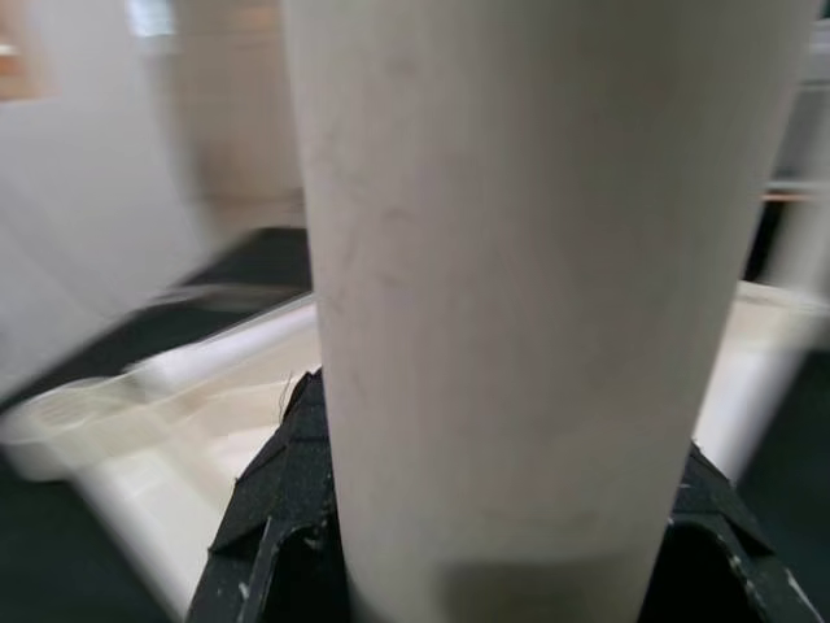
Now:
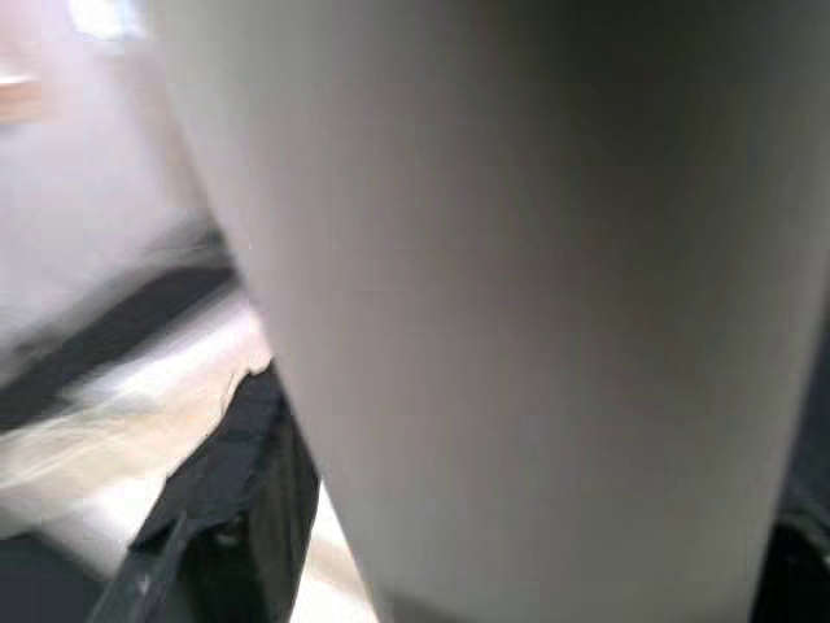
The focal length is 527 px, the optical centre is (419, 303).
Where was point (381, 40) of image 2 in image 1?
out of view
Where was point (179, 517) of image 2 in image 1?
on the gripper
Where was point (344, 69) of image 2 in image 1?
out of view
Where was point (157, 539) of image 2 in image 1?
on the gripper
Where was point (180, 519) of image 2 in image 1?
on the gripper
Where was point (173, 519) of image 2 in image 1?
on the gripper
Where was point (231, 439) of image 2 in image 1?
on the gripper
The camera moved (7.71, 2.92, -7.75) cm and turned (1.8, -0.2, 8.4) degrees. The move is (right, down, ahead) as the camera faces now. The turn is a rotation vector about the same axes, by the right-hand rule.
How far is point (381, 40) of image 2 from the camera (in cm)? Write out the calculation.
In image 1: out of view, so can't triangulate
Depth ≈ 3.7 cm
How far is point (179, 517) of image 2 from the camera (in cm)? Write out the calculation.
In image 1: it moves with the camera, so can't triangulate
Depth ≈ 5.9 cm
